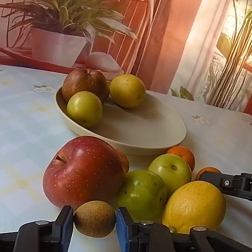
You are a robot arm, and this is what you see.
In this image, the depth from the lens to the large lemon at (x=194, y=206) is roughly 18.8 centimetres.
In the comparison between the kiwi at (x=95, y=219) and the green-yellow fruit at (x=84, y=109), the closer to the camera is the kiwi.
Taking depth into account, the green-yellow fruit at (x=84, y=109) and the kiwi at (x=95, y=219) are 18.0 centimetres apart.
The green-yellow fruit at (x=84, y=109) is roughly 4.8 centimetres across.
